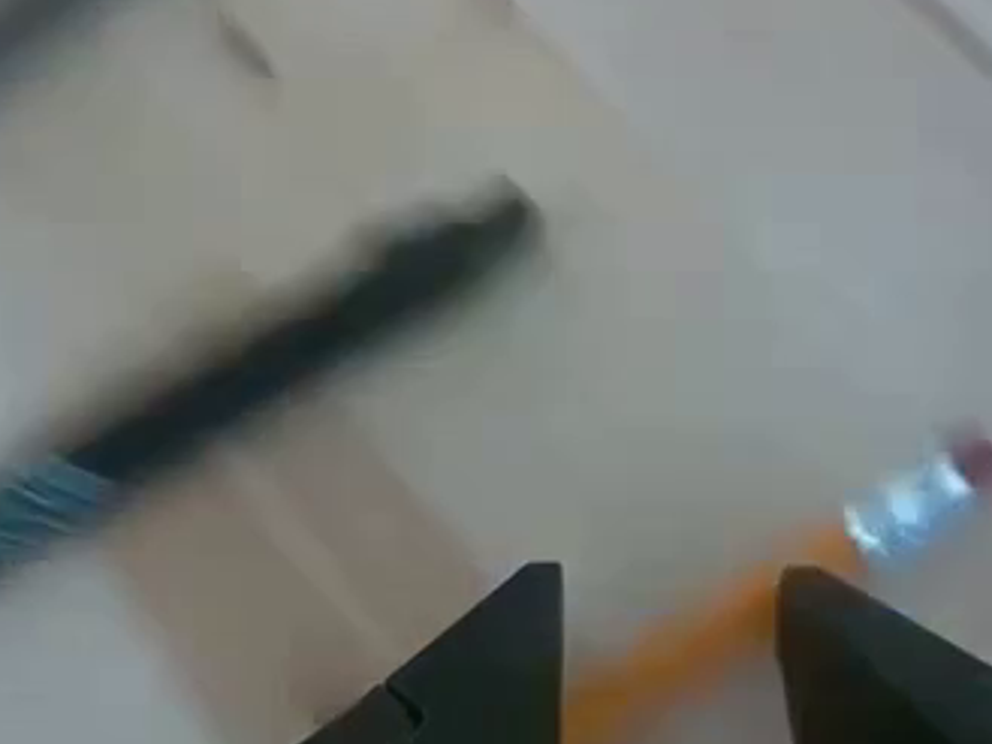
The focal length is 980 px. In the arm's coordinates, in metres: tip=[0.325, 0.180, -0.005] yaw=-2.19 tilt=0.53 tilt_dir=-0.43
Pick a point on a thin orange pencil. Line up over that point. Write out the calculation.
Thin orange pencil: at (707, 637)
Spot straight below the gripper: (678, 599)
Gap right in the picture ≈ 0.003 m
Gap up in the picture ≈ -0.005 m
Picture right, in the arm's axes = (cos(yaw), sin(yaw)) = (cos(-2.19), sin(-2.19)) = (-0.580, -0.814)
Picture up, in the arm's axes = (-sin(yaw), cos(yaw)) = (0.814, -0.580)
Move = gap right × picture right + gap up × picture up = 0.003 × (-0.580, -0.814) + (-0.005) × (0.814, -0.580) = (-0.006, 0.000) m
Goal = tip + move = (0.325, 0.180) + (-0.006, 0.000) = (0.319, 0.180) m
Length of the move = √((-0.006)² + 0.000²) = 0.006 m
Lined up before moving (within 0.02 m)? 0.006 < 0.02, so yes
